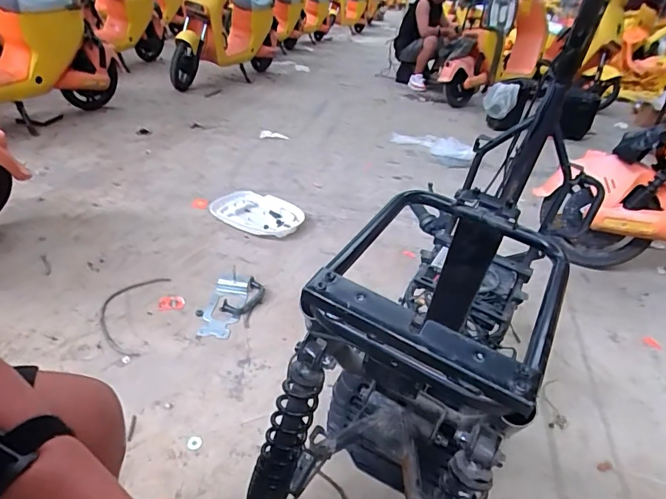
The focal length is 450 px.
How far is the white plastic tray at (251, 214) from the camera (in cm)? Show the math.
Edge pixels: (209, 203), (302, 223)
Real size ≈ 38.1 cm
Apparent size = √((302 − 209)² + (223 − 203)²) = 95 px
Distance from the camera = focal length × real size / apparent size = 450 × 38.1 / 95 = 180.5 cm
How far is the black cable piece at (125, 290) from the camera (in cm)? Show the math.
Edge pixels: (160, 277), (128, 356)
Real size ≈ 23.8 cm
Apparent size = √((160 − 128)² + (356 − 277)²) = 85 px
Distance from the camera = focal length × real size / apparent size = 450 × 23.8 / 85 = 126.0 cm
